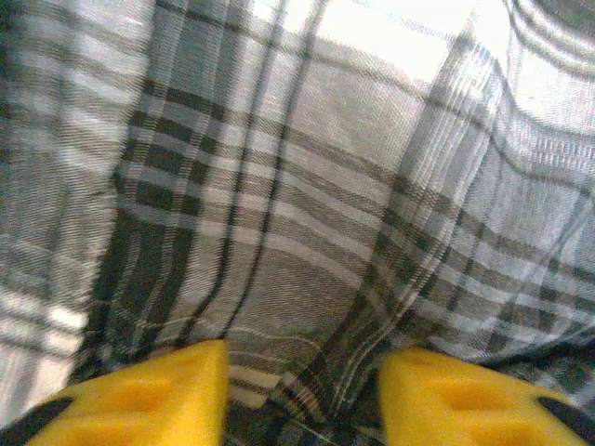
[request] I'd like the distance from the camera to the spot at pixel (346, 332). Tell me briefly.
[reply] Maybe 9.0 centimeters.
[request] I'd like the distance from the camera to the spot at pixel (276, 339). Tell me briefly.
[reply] Maybe 9.1 centimeters.
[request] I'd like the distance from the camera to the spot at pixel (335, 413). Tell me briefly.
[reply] Maybe 9.2 centimeters.
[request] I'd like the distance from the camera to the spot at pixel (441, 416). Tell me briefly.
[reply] Maybe 6.4 centimeters.
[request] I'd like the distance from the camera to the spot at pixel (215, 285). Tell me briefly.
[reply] Maybe 8.7 centimeters.
